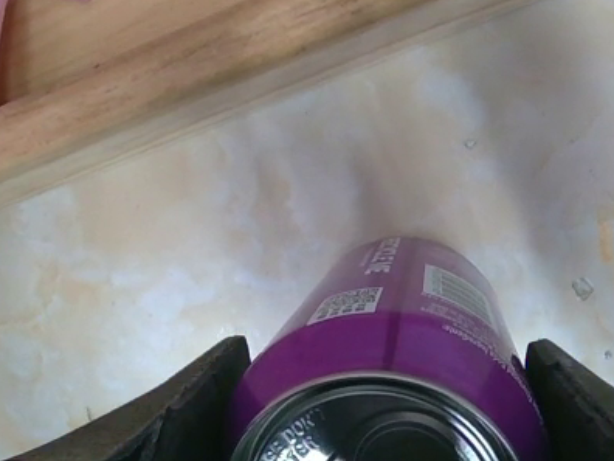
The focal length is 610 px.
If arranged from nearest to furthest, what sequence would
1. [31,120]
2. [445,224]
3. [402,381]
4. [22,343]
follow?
[402,381] → [31,120] → [445,224] → [22,343]

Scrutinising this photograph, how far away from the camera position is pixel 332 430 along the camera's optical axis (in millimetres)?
96

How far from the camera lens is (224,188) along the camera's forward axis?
8.70 inches

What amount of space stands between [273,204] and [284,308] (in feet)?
0.12

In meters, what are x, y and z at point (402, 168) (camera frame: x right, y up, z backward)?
(0.033, 0.021, -0.205)

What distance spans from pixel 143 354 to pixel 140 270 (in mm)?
32

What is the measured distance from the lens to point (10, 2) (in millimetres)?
225

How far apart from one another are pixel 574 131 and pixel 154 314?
0.534ft

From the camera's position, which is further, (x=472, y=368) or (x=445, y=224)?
(x=445, y=224)

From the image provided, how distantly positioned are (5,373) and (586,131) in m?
0.24

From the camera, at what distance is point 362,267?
156 mm

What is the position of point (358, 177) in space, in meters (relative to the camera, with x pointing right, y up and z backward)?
(0.018, 0.018, -0.209)

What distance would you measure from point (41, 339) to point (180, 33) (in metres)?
0.14

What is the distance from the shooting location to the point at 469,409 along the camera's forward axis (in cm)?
9.1

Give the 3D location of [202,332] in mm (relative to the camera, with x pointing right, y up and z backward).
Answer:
(-38, -38, -230)

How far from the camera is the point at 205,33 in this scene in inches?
6.37

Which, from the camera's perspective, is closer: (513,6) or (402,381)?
(402,381)

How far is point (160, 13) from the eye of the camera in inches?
8.43

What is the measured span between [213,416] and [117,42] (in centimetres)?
15.2

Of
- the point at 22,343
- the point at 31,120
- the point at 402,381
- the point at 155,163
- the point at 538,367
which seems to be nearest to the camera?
the point at 402,381

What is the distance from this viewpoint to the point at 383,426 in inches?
3.70

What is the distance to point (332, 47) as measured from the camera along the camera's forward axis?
0.16 metres

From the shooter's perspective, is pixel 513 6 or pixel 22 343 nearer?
pixel 513 6
